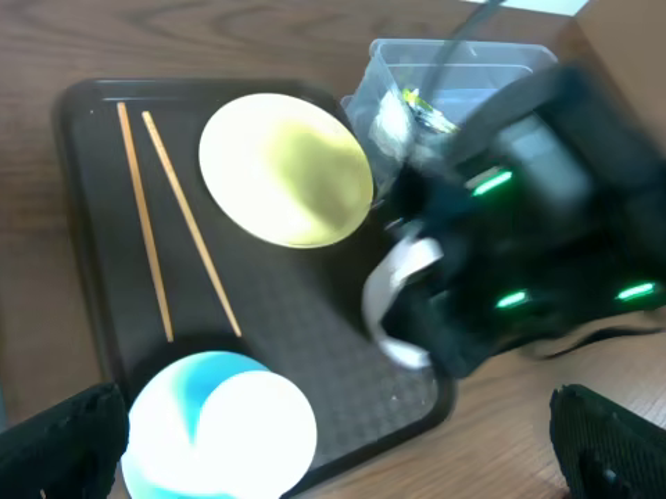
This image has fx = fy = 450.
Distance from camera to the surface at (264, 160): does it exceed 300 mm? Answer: Yep.
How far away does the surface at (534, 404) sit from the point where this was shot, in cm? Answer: 48.7 cm.
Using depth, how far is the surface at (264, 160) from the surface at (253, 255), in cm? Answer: 11.0 cm.
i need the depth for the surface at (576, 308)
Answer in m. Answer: 0.219 m.
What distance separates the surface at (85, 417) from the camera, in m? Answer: 0.079 m.
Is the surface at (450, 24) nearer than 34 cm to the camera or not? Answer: Nope.
